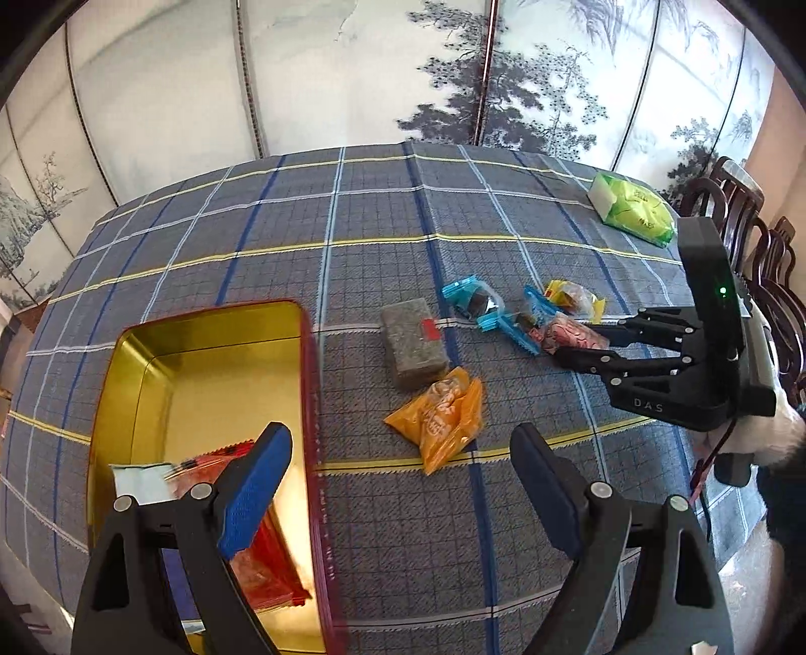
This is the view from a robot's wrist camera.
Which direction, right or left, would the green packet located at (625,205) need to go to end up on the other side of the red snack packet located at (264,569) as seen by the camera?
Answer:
left
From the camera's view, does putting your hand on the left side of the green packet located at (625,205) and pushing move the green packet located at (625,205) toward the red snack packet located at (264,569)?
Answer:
no
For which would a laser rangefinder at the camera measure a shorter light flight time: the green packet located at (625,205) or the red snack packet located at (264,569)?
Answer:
the red snack packet
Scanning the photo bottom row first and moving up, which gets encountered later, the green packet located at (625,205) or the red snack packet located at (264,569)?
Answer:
the green packet
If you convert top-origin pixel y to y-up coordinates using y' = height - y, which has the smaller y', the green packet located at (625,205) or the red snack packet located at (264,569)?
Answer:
the red snack packet
